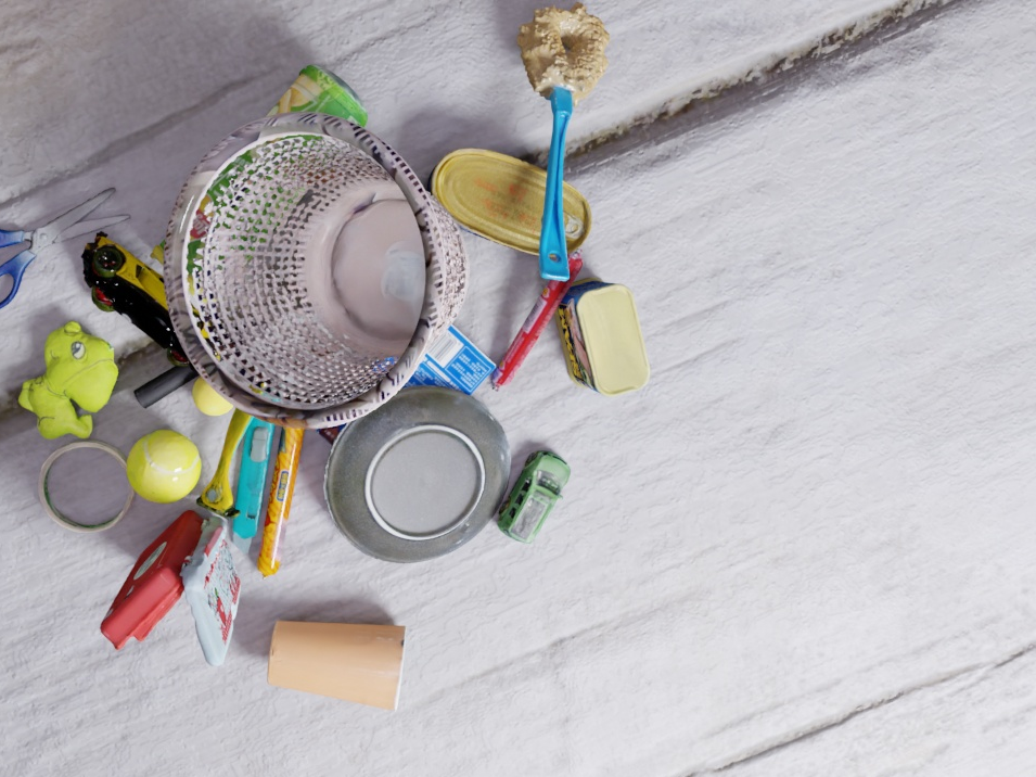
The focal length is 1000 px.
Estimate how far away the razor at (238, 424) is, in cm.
90.6
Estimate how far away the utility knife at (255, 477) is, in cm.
92.4
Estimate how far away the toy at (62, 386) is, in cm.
89.1
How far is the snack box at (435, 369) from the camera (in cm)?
91.9
